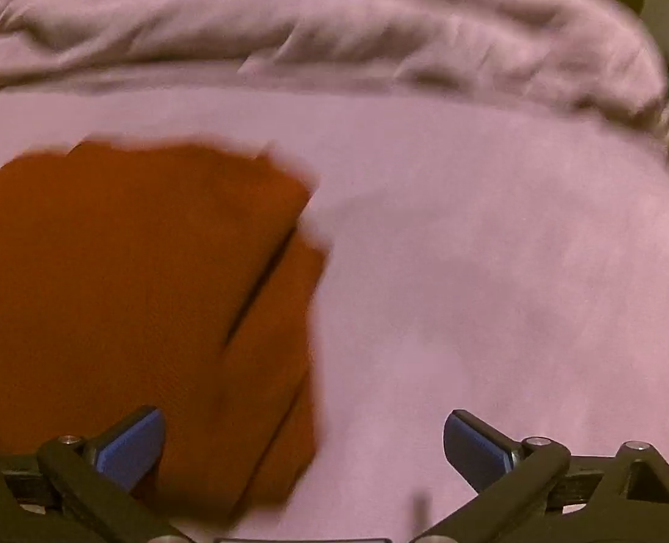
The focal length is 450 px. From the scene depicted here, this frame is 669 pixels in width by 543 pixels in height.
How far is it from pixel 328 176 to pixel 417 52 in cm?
28.0

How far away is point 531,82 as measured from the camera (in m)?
0.542

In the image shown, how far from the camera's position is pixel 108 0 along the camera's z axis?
18.60 inches

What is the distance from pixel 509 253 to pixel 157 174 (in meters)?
0.238

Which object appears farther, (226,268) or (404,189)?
(404,189)

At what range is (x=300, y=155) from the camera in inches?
14.64

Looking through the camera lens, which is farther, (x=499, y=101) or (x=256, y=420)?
(x=499, y=101)

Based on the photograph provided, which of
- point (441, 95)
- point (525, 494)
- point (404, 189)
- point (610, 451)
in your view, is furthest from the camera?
point (441, 95)

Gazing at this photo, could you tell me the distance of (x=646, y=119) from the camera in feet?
1.823

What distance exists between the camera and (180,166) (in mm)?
268

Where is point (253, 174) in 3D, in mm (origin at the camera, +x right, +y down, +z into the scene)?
(-47, -57, 259)

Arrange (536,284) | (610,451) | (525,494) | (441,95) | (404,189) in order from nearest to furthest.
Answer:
1. (525,494)
2. (610,451)
3. (536,284)
4. (404,189)
5. (441,95)

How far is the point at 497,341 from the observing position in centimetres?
24.1

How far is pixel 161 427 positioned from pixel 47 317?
0.269 ft

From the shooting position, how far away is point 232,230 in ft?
0.709

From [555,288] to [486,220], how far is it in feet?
0.248

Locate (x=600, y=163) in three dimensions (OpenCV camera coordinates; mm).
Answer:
(306, -128, 450)

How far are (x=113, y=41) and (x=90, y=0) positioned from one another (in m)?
0.103

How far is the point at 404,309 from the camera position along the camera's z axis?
0.253 metres

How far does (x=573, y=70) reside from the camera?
1.780 ft

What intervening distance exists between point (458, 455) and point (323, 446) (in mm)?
81

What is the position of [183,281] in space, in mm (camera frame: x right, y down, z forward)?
(-62, 4, 181)
